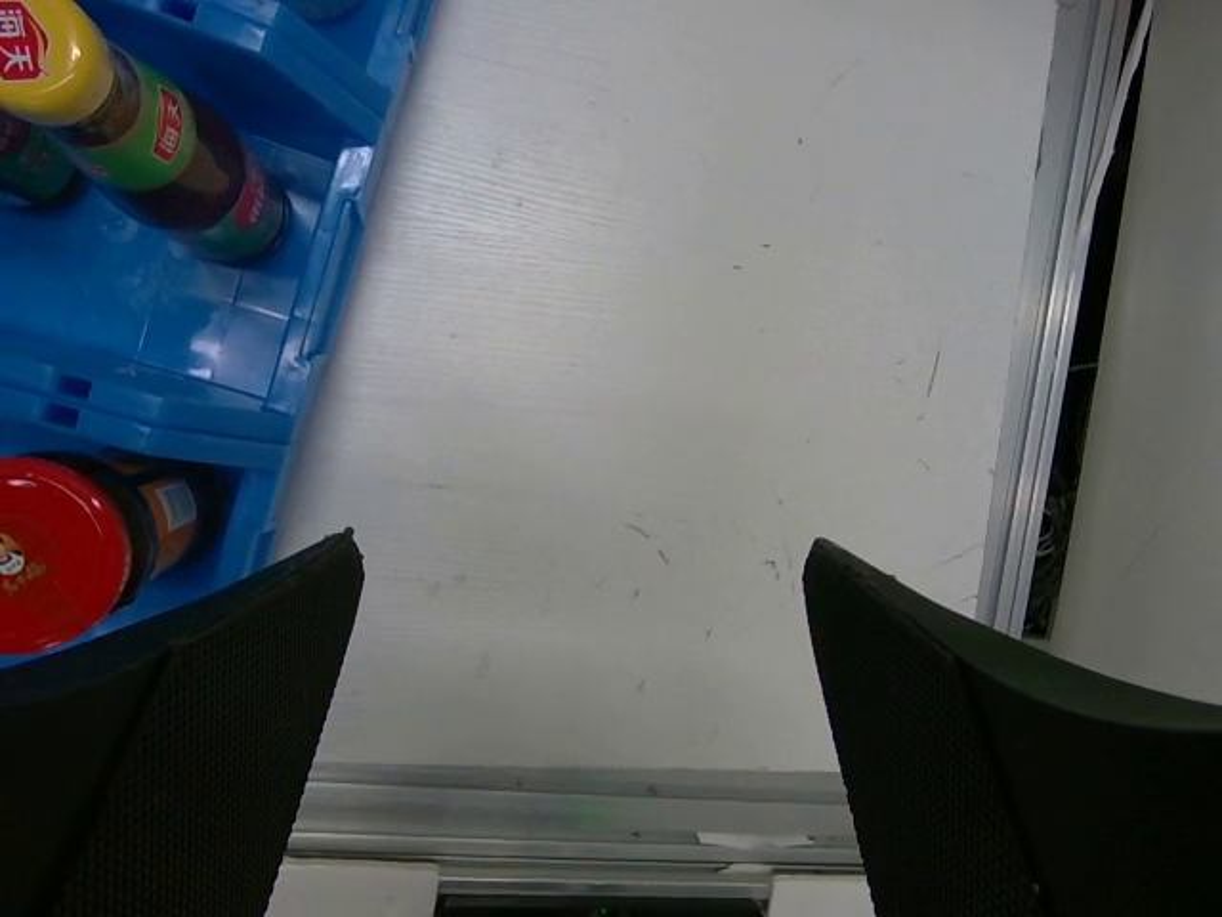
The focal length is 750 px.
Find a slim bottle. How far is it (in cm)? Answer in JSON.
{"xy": [159, 151], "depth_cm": 24.0}
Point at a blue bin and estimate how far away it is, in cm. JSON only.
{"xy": [146, 348], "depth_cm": 36.9}
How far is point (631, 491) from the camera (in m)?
0.430
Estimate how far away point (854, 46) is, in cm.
43.6
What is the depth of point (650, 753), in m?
0.446
